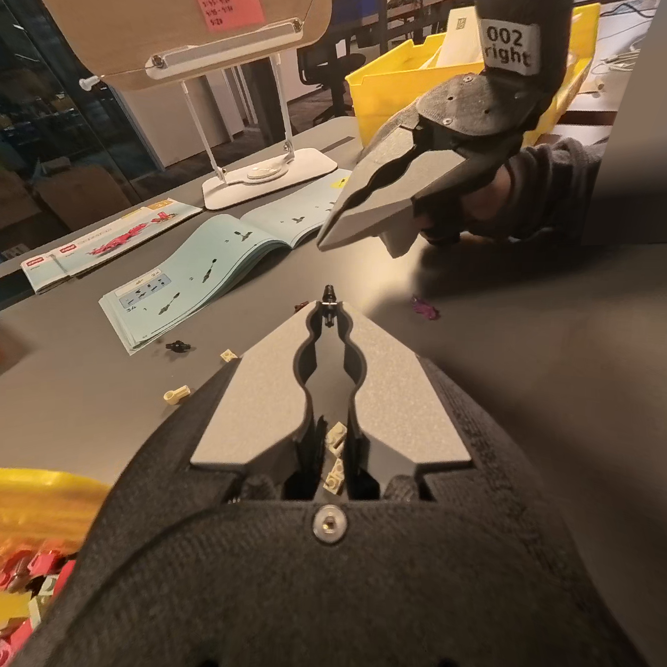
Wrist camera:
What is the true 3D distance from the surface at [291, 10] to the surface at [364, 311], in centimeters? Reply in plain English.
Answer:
The vector from the surface at [291, 10] to the surface at [364, 311] has a length of 45.7 cm.
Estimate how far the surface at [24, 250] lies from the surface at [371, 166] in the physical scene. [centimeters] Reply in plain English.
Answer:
The distance separating the surface at [371, 166] and the surface at [24, 250] is roughly 317.2 cm.
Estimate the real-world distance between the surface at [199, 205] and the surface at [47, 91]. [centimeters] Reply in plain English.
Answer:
The surface at [47, 91] lies at a distance from the surface at [199, 205] of about 419.6 cm.
